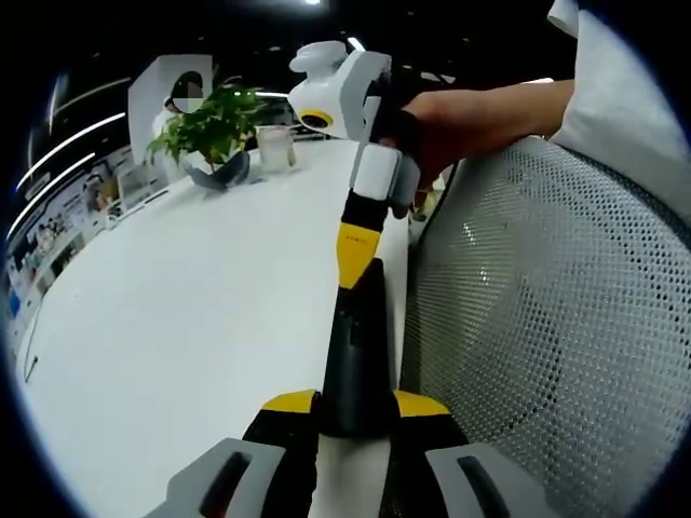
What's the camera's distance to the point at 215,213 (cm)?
about 36.7 cm

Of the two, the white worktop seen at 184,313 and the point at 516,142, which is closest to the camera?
the point at 516,142

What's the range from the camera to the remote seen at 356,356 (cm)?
about 12.9 cm

